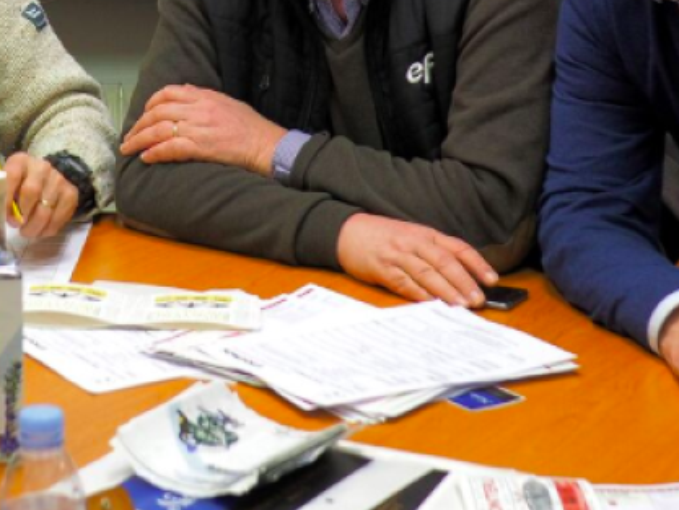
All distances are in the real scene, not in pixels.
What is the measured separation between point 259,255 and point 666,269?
21.0 inches

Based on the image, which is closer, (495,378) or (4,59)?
(495,378)

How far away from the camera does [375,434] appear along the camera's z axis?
1741 millimetres

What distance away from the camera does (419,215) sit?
2330 millimetres

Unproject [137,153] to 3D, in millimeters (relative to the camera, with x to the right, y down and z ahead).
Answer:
(-280, -140, 2463)

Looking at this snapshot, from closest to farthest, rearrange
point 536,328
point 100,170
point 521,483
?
point 521,483
point 536,328
point 100,170

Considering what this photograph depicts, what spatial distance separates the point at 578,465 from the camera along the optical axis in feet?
5.56

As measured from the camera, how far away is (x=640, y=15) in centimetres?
222

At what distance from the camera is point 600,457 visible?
1717 mm

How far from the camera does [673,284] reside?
2057 millimetres

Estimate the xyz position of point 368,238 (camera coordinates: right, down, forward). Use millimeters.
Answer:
(35, -21, 2240)

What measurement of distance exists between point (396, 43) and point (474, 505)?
3.49ft

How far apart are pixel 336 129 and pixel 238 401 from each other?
0.97 m

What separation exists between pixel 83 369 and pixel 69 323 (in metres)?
0.17

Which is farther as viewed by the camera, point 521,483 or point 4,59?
point 4,59

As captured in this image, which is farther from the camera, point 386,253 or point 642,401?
point 386,253

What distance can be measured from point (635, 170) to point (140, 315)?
683 mm

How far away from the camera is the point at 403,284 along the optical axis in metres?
2.19

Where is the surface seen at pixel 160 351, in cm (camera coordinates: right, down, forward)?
(-19, 10, 192)

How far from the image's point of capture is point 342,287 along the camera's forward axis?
7.31 feet

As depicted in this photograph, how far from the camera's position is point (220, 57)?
2.57 meters

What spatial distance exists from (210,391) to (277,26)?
1.01 meters

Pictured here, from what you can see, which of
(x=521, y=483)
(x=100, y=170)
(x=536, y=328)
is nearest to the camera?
(x=521, y=483)
